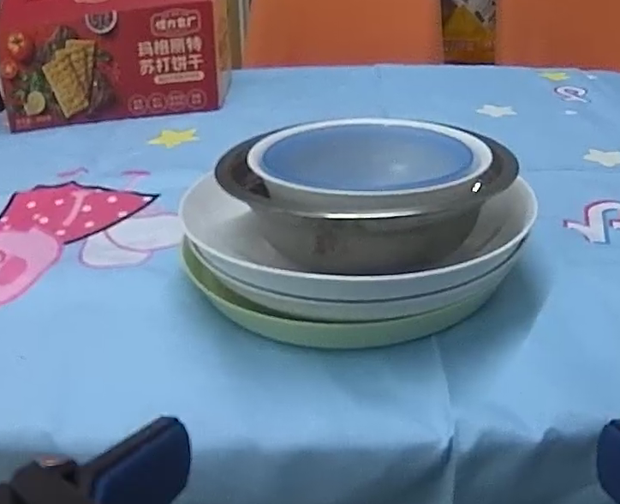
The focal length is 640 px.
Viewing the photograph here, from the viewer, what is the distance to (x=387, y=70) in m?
0.696

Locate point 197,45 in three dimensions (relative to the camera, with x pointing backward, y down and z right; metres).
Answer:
(-0.567, -0.189, -0.108)

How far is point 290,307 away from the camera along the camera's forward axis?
0.263 metres

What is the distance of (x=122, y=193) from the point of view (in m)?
0.438

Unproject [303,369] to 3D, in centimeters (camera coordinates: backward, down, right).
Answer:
(-26.3, 4.9, -0.3)

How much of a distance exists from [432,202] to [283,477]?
12.1cm

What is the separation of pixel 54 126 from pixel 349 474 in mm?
503

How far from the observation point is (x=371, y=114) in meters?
0.556

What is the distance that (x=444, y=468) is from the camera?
8.82 inches

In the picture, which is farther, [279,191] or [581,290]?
[581,290]

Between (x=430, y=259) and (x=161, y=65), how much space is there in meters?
0.398

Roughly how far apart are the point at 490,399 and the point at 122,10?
0.484m

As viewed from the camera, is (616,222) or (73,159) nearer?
(616,222)

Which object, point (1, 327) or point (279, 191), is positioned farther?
point (1, 327)

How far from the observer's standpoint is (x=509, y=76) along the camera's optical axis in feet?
2.183

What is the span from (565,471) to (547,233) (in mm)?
168

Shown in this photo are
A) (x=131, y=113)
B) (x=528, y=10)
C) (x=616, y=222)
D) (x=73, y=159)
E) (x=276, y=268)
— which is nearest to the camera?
(x=276, y=268)

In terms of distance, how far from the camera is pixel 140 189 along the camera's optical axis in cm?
44.3

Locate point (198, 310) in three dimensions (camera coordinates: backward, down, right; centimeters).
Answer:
(-30.6, 2.8, -5.4)

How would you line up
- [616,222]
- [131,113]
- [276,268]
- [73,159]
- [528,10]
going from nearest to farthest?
[276,268] → [616,222] → [73,159] → [131,113] → [528,10]

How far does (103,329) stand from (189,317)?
4.3 centimetres

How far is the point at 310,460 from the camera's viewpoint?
0.227 m

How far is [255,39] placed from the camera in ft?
3.613
